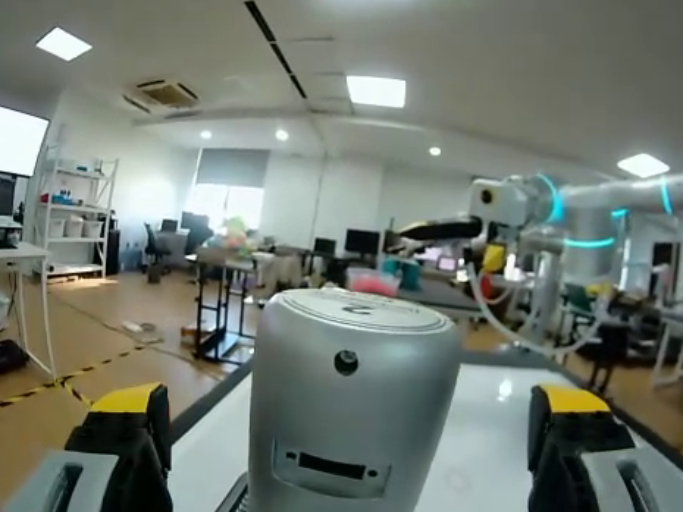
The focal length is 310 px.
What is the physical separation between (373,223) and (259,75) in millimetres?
2922

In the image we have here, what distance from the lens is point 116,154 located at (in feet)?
12.533

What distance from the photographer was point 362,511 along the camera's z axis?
0.205 ft

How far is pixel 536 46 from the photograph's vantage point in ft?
5.214

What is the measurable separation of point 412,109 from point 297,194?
8.064 feet

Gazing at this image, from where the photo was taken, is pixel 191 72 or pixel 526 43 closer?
pixel 526 43

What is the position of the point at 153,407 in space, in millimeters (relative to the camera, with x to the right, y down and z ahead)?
(-59, 47, 76)

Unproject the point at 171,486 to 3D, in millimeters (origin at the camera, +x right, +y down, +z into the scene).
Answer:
(-140, 186, 171)

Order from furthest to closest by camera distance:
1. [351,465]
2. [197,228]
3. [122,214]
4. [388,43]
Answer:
1. [197,228]
2. [122,214]
3. [388,43]
4. [351,465]

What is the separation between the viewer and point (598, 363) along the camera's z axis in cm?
163.5

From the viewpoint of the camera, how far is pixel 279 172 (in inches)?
199.36

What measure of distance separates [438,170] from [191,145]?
4.501 meters

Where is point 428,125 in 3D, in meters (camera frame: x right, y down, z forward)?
(1.097, -1.677, 3.629)

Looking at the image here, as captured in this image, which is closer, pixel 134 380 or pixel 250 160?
pixel 134 380

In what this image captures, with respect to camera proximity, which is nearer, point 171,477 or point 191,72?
point 171,477

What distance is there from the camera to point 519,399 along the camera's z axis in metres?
0.413

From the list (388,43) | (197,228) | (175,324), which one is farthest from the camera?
(197,228)

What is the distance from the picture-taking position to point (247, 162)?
5067mm

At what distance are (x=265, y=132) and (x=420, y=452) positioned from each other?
4.839 m

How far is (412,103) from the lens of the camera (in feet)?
10.286

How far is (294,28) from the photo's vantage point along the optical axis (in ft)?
6.573

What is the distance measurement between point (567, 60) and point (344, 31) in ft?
5.952

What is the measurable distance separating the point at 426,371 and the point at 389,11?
2.411 m
